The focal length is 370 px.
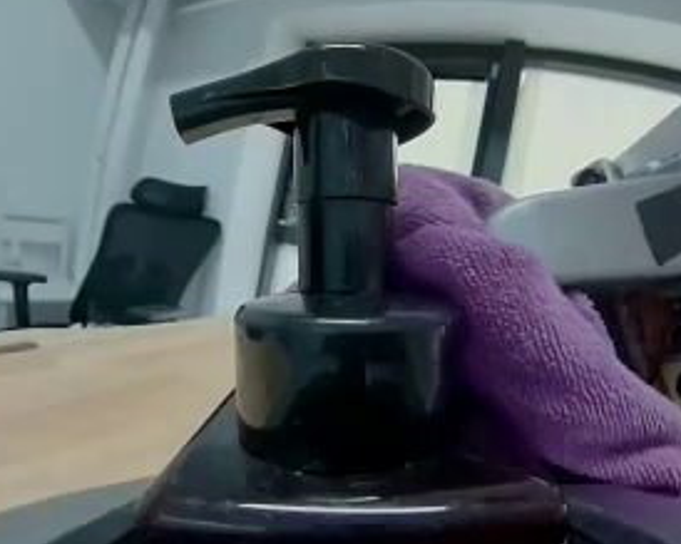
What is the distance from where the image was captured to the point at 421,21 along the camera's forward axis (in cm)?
126.3

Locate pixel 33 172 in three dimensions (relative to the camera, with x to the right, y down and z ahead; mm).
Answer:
(-1520, -508, 1548)

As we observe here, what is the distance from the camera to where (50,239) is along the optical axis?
1691 mm

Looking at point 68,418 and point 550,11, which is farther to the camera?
point 550,11

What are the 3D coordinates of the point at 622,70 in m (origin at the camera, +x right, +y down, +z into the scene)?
(1.028, -0.749, 1.106)

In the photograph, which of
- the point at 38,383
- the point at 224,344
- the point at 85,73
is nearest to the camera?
the point at 38,383

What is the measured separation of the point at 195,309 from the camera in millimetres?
1559

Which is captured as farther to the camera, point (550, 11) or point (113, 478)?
point (550, 11)

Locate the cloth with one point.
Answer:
(513, 346)

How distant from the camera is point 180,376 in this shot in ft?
1.461

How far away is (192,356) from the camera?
51.7 centimetres

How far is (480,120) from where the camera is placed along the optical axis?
131.2 centimetres

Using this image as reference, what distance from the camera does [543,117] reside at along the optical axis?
1262 millimetres

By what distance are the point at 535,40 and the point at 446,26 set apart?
33.6cm

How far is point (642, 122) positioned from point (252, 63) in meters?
1.531

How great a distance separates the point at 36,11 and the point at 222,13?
93.8cm

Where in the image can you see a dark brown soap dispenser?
(349, 542)

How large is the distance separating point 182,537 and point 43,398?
36.1cm

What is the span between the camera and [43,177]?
62.91 inches
